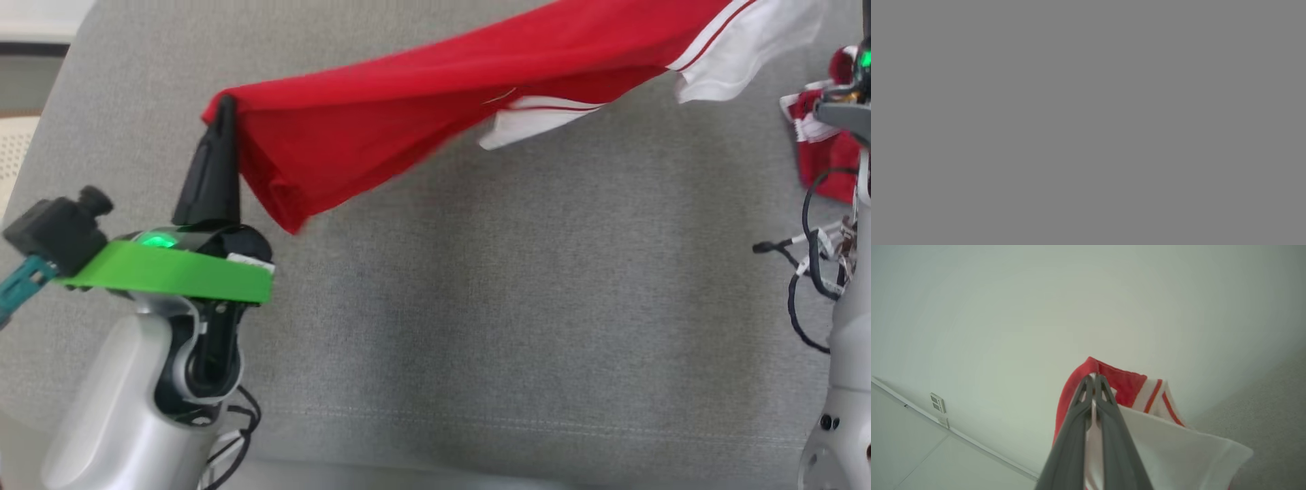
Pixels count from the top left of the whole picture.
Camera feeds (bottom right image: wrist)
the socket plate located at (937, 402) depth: 34.4in
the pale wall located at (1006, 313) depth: 19.5in
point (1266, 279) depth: 12.3in
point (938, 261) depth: 17.8in
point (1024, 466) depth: 41.7in
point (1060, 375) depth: 22.9in
